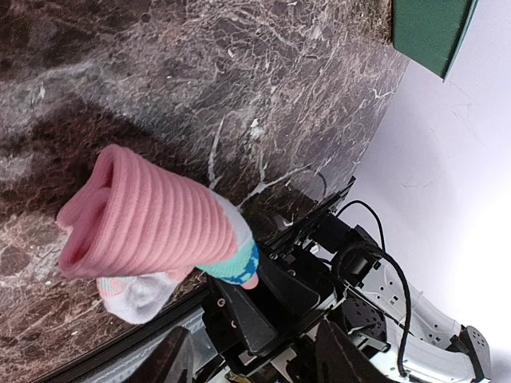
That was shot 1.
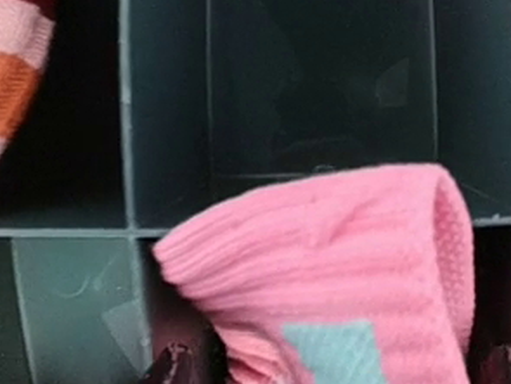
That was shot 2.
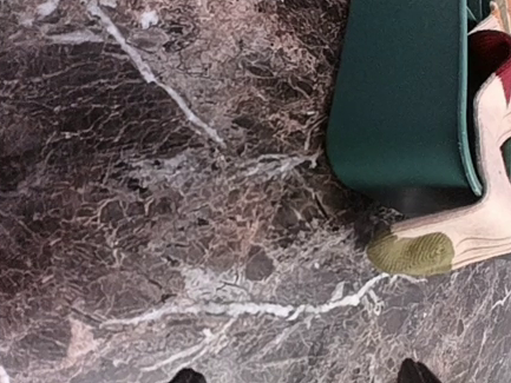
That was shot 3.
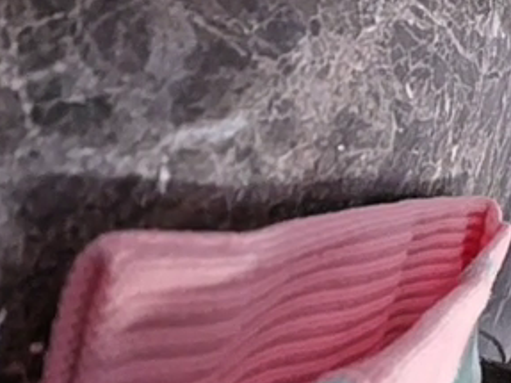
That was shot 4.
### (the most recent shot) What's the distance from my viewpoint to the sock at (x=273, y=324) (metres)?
0.108

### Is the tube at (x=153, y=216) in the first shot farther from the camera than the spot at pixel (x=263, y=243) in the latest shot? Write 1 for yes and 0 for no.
0

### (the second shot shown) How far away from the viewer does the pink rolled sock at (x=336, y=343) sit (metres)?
0.080

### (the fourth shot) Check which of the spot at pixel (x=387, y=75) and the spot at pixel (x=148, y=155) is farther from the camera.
spot at pixel (x=387, y=75)

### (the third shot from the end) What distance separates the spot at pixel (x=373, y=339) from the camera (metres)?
0.077

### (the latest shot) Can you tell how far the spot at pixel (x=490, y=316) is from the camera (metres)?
0.326

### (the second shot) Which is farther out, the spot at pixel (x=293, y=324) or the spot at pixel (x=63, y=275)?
spot at pixel (x=63, y=275)

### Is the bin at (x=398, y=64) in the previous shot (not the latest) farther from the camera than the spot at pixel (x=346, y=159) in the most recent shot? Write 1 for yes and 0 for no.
1

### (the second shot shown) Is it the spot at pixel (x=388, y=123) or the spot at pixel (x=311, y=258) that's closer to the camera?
spot at pixel (x=311, y=258)

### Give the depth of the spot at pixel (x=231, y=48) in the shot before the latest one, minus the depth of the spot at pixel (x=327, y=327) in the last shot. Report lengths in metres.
0.050

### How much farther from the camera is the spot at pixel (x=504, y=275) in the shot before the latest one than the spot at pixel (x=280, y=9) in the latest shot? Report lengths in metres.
0.305

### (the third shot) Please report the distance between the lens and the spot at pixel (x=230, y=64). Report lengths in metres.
0.175

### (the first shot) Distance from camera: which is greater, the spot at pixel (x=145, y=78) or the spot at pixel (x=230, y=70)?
spot at pixel (x=230, y=70)

